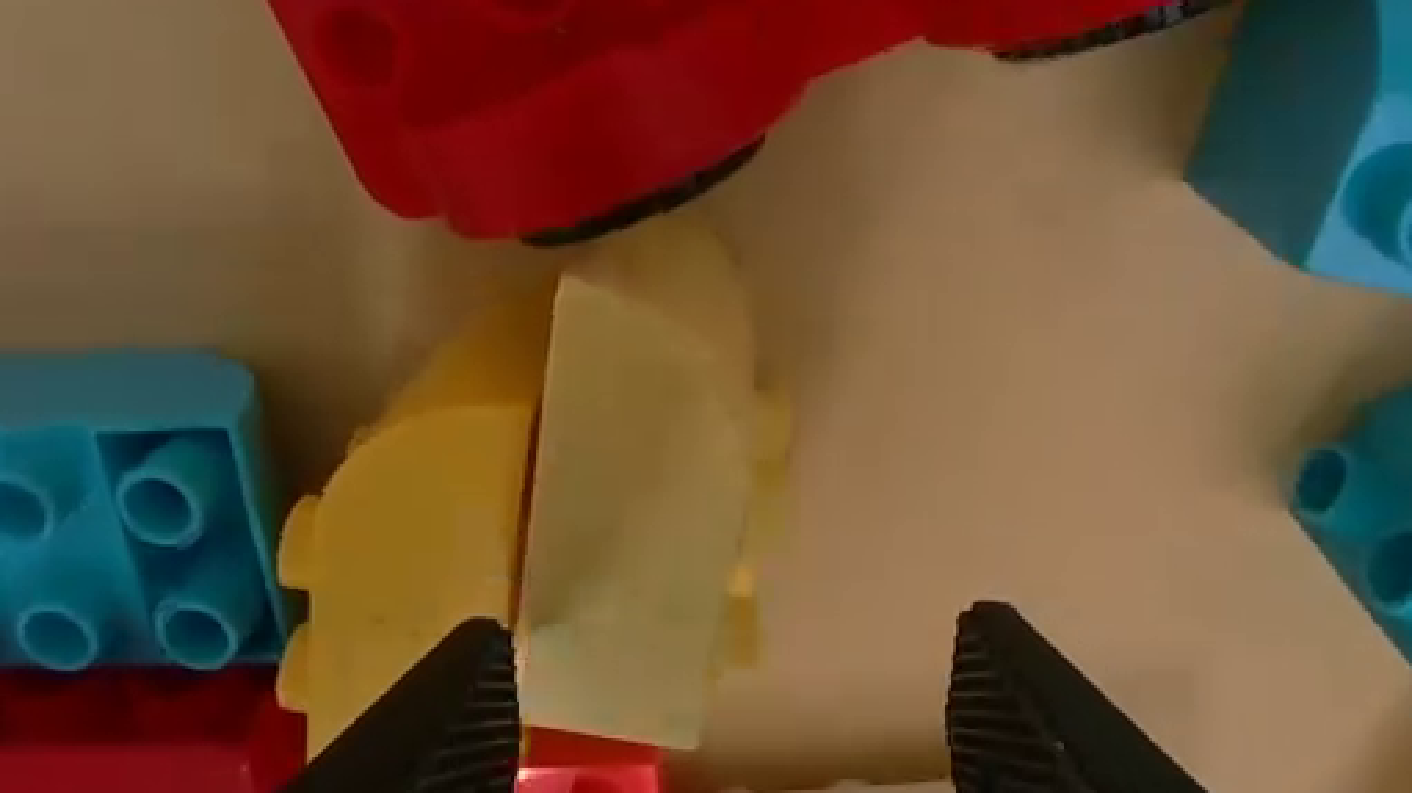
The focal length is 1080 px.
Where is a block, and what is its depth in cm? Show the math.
Location: (59, 512)
Endpoints: (52, 355), (55, 670)
Apparent size = √((55 - 52)² + (670 - 355)²) = 315 px
True size ≈ 3.7 cm
Depth = focal length · true size / apparent size = 1080 · 3.7 / 315 = 12.7 cm
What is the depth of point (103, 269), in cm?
13.2
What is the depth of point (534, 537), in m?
0.102
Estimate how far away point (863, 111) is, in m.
0.119
